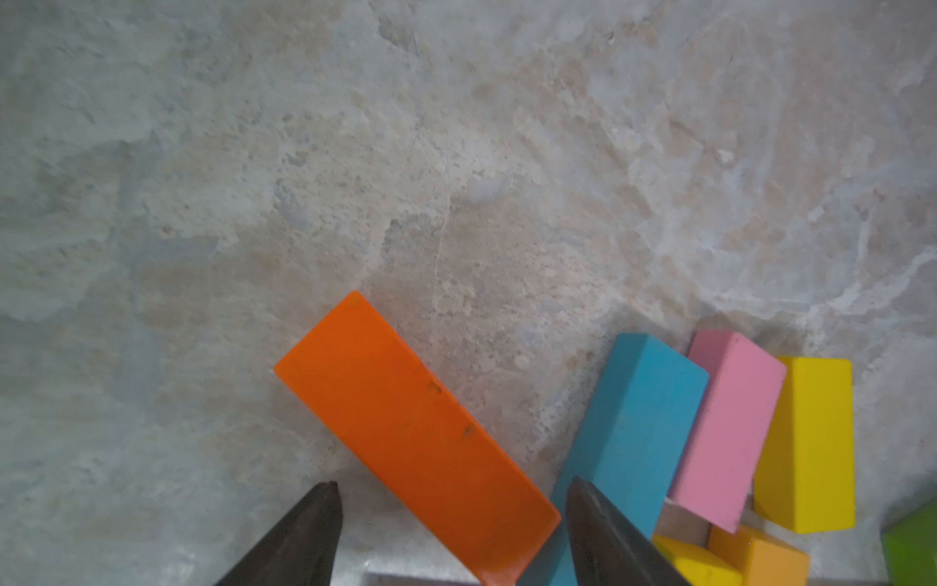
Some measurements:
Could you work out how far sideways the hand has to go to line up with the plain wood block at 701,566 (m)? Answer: 0.082 m to the right.
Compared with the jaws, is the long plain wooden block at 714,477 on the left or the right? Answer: Right, I think.
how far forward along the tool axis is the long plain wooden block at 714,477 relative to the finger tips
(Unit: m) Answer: The long plain wooden block at 714,477 is 0.012 m ahead.
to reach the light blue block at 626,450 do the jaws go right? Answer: Yes
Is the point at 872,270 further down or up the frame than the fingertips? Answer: The point at 872,270 is further up in the frame.
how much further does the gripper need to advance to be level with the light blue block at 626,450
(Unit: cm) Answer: I'd say 1.1 cm.
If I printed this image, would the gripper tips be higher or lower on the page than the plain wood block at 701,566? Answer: In the image, the gripper tips appear higher than the plain wood block at 701,566.
